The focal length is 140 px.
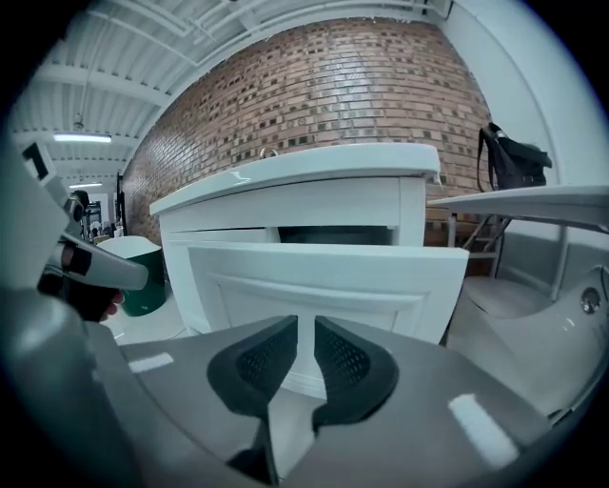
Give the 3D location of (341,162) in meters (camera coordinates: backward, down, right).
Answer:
(-0.223, -0.139, 0.062)

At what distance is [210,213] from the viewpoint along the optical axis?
14.84 inches

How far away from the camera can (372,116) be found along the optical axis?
57.3 centimetres

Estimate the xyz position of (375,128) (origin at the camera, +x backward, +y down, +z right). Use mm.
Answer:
(-584, -602, 366)

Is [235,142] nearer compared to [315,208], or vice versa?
[315,208]

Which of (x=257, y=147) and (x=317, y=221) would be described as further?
(x=257, y=147)

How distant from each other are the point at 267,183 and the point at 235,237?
171mm

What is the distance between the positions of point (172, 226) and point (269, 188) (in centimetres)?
50.0

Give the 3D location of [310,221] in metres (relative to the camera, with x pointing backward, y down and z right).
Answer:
(-0.290, -0.046, 0.012)

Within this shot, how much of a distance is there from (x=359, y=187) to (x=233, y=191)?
0.283m

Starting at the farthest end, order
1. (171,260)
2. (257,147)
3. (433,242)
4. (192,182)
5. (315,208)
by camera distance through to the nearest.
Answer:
(192,182)
(257,147)
(433,242)
(171,260)
(315,208)

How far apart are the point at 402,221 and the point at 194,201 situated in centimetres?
54.5

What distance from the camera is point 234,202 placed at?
0.342 m

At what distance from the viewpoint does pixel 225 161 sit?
2.893 ft

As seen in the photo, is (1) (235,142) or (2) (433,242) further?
(1) (235,142)

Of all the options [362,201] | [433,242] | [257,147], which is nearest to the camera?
[362,201]

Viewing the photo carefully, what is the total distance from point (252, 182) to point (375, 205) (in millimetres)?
248

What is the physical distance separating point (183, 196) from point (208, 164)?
835mm

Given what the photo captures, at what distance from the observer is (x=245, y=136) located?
2.627ft

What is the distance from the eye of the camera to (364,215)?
10.04 inches

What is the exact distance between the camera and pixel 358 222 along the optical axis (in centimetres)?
26.1

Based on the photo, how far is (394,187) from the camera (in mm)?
228

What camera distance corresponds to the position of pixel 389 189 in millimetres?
231
